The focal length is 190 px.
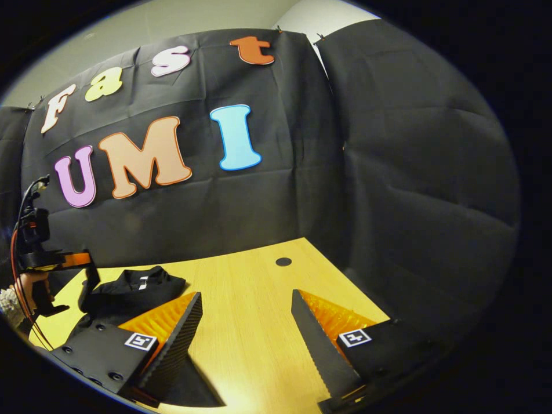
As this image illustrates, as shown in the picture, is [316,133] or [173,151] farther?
[316,133]

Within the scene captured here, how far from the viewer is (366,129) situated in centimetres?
69.8

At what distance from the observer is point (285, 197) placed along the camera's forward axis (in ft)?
2.521

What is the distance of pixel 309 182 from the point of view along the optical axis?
0.793 metres

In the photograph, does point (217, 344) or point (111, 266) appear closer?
point (217, 344)

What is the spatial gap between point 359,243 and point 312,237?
0.271 metres

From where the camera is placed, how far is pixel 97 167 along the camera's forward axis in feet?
1.668

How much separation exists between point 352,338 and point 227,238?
0.709 m

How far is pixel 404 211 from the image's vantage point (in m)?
0.650

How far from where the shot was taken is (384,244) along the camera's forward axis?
764 millimetres

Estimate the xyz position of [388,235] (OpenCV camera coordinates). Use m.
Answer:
(0.509, 0.122, 0.738)

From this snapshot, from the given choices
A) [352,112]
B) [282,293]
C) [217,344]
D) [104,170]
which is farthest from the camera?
[352,112]

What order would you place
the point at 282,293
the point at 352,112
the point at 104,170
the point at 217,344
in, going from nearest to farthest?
the point at 217,344 < the point at 282,293 < the point at 104,170 < the point at 352,112

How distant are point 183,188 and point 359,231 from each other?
0.821 meters

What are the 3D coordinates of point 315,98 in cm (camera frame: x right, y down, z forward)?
(20.5, -56.0, 73.0)

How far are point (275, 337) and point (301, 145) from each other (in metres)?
0.740

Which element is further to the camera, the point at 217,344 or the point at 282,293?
the point at 282,293

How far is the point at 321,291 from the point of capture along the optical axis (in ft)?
1.434

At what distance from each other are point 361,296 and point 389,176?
0.542 m

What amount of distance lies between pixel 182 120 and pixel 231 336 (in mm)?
792

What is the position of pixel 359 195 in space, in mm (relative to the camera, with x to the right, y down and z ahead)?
(395, -68, 846)

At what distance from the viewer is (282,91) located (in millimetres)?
680

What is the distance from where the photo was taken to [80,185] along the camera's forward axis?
1.597ft
